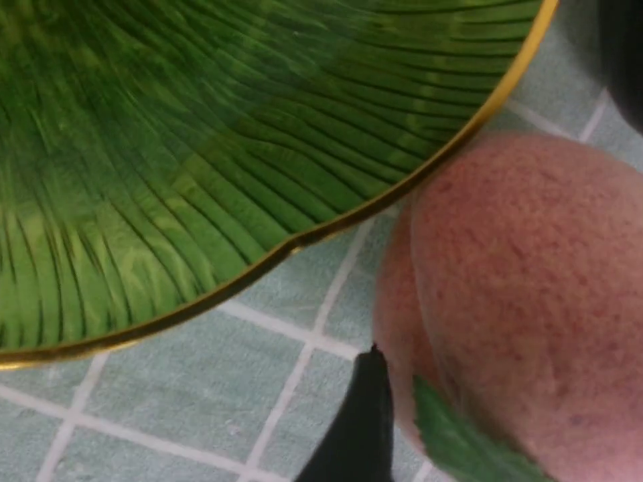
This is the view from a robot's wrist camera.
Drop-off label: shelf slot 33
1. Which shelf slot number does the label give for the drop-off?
The label gives shelf slot 33.
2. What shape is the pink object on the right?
It is rounded, with a crease running down one side like a peach.
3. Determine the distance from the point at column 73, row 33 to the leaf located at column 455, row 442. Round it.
A straight line from the point at column 73, row 33 to the leaf located at column 455, row 442 would be 12 cm long.
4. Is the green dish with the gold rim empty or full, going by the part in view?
The part of the dish in view is empty.
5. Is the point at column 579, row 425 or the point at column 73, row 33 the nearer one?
In the depth comparison of the point at column 579, row 425 and the point at column 73, row 33, the closer one is the point at column 579, row 425.
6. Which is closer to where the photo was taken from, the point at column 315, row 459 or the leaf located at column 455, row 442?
In the depth comparison of the point at column 315, row 459 and the leaf located at column 455, row 442, the closer one is the point at column 315, row 459.
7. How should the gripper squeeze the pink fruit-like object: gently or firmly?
Gently
